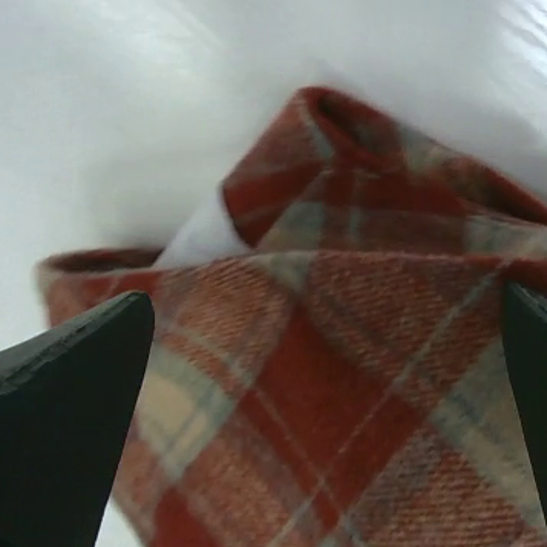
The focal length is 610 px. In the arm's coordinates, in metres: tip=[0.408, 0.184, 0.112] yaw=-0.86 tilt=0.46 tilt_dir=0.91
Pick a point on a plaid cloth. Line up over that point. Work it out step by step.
Plaid cloth: pixel (374, 373)
Where the gripper would land: (330, 278)
Offset right in the image ≈ 0.012 m
Offset up in the image ≈ -0.021 m
Image right, in the arm's axes = (cos(yaw), sin(yaw)) = (cos(-0.86), sin(-0.86)) = (0.652, -0.758)
Image up, in the arm's axes = (-sin(yaw), cos(yaw)) = (0.758, 0.652)
Move = offset right × image right + offset up × image up = 0.012 × (0.652, -0.758) + (-0.021) × (0.758, 0.652) = (-0.008, -0.023) m
Target = tip + move = (0.408, 0.184) + (-0.008, -0.023) = (0.400, 0.161) m
Length of the move = √((-0.008)² + (-0.023)²) = 0.024 m
Already lined up (within 0.02 m)? 0.024 ≥ 0.02, so no
